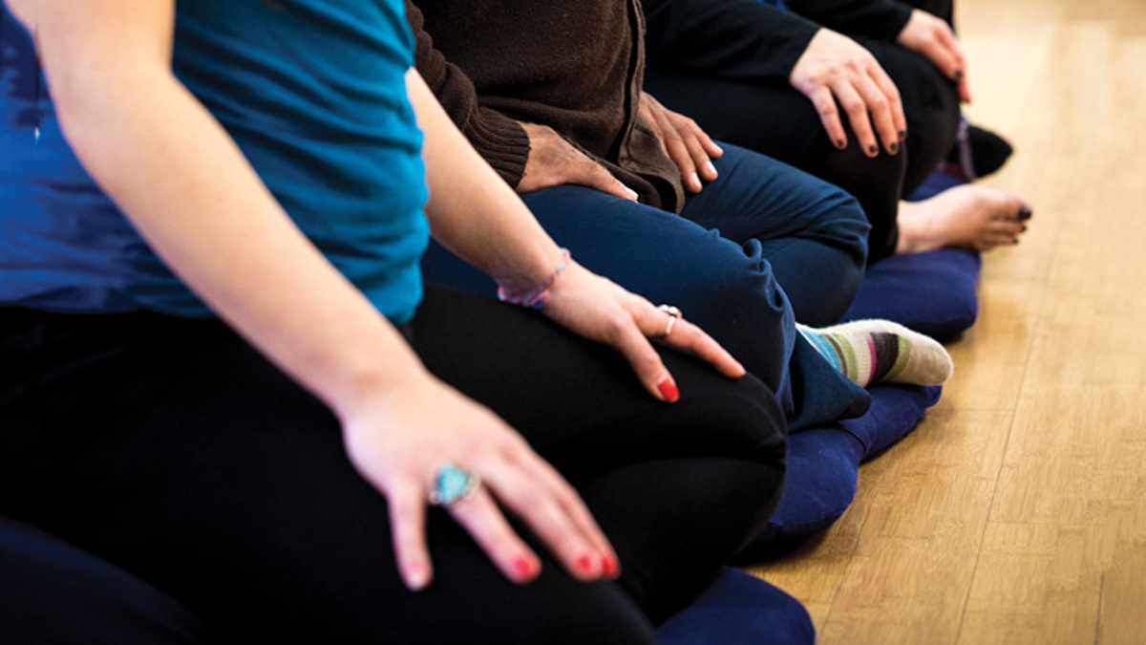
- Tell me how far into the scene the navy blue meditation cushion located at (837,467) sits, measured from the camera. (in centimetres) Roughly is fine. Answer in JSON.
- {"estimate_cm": 189}
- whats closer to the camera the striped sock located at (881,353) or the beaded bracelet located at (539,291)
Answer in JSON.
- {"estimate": "beaded bracelet"}
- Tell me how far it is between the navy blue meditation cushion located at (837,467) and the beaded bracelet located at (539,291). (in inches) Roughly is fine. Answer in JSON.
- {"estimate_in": 17}
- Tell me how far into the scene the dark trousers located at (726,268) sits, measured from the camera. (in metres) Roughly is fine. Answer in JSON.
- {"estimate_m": 1.83}
